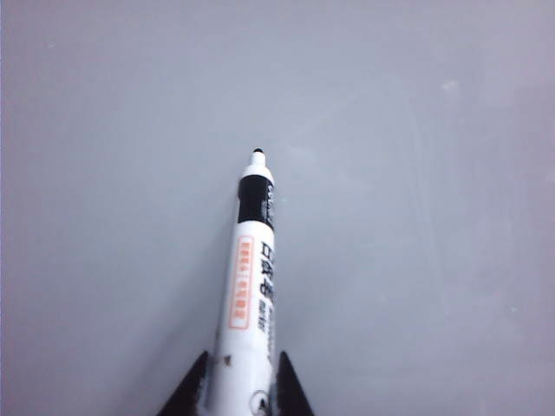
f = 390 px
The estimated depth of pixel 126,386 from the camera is 196 mm.
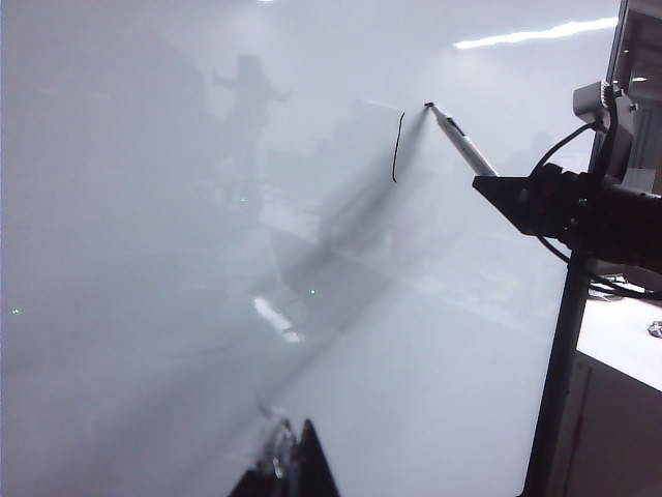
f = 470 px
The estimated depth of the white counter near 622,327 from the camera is 1329 mm.
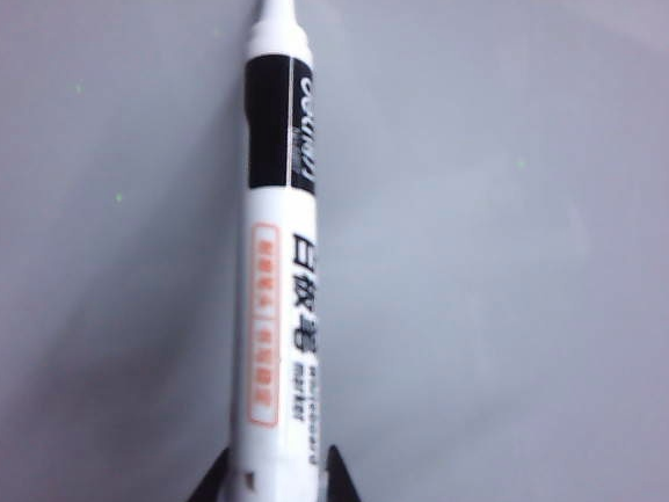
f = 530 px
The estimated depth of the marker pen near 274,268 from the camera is 88 mm.
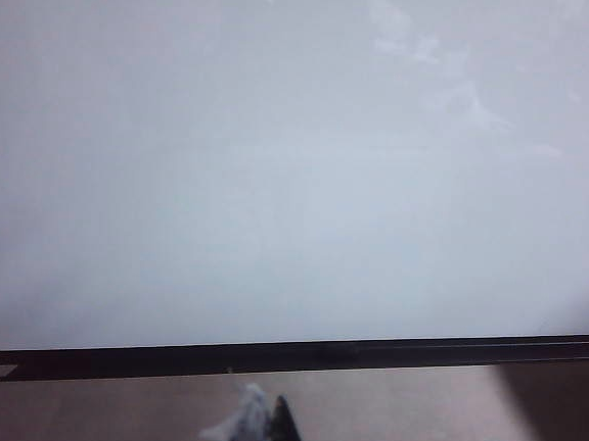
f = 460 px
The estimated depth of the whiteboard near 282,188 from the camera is 413 mm.
